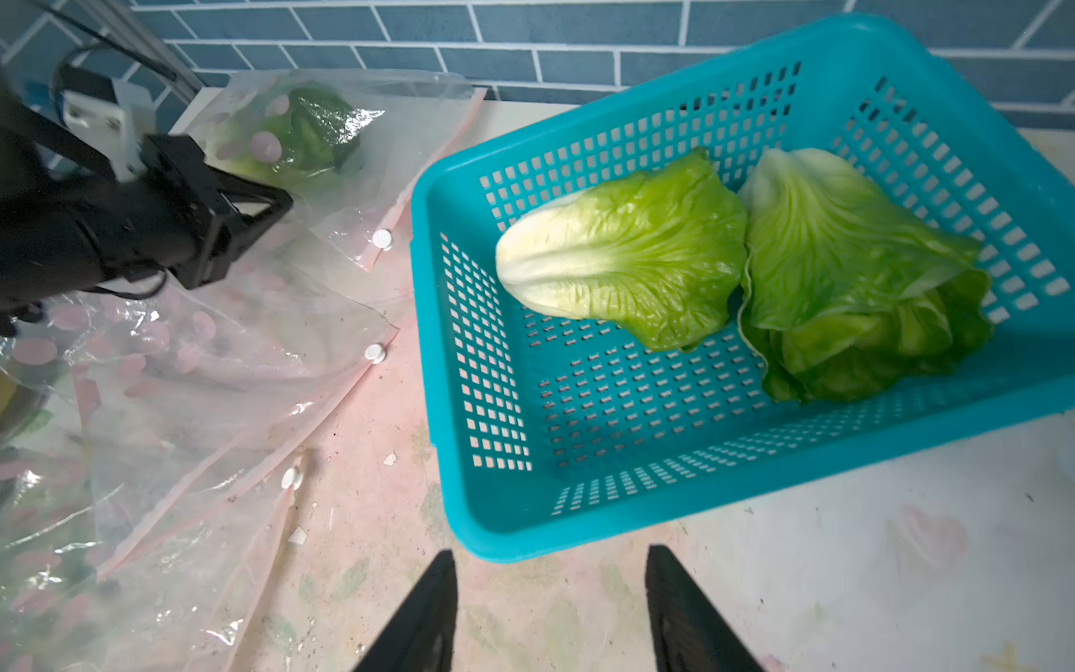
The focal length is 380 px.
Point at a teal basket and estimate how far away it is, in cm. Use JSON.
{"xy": [595, 437], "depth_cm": 29.3}
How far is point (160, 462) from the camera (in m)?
0.368
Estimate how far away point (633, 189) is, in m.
0.254
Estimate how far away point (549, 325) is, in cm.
33.5
